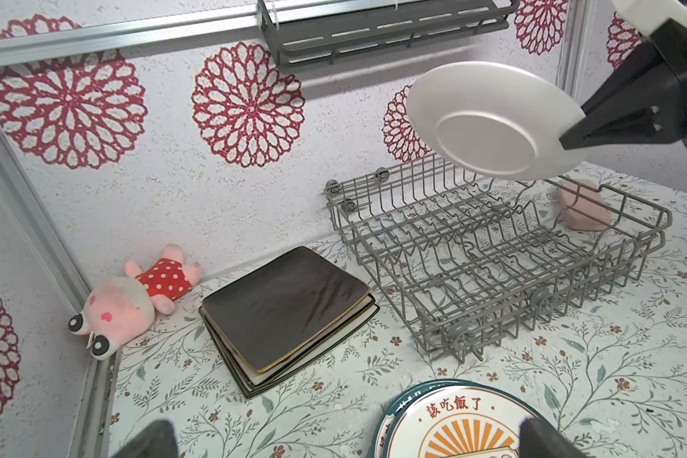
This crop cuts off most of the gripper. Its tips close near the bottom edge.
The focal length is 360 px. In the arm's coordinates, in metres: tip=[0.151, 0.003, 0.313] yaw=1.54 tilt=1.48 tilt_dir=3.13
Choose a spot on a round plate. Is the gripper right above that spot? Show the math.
Round plate: at (484, 121)
Going straight down, the gripper lands: below the picture
Gap right in the picture ≈ 0.126 m
Gap up in the picture ≈ 0.279 m
Picture right, in the arm's axes = (cos(yaw), sin(yaw)) = (cos(1.54), sin(1.54)) = (0.031, 1.000)
Picture up, in the arm's axes = (-sin(yaw), cos(yaw)) = (-1.000, 0.031)
Move = gap right × picture right + gap up × picture up = 0.126 × (0.031, 1.000) + 0.279 × (-1.000, 0.031) = (-0.275, 0.135) m
Target = tip + move = (0.151, 0.003) + (-0.275, 0.135) = (-0.124, 0.138) m
Length of the move = √((-0.275)² + 0.135²) = 0.306 m
Lined up (within 0.02 m)? 0.306 ≥ 0.02, so no
